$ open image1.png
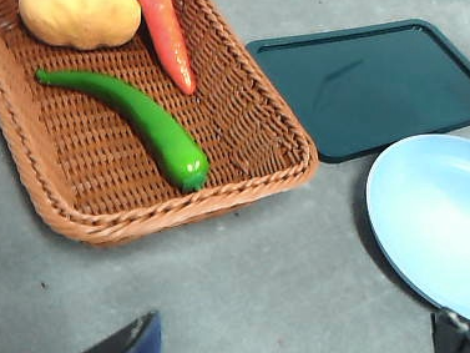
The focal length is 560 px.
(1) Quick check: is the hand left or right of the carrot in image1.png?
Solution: right
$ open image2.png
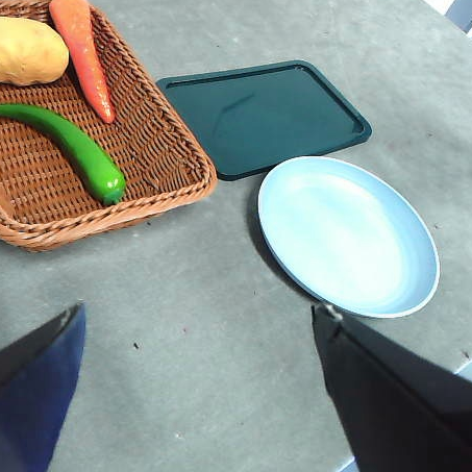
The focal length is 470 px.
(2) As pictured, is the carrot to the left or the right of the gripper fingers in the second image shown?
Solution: left
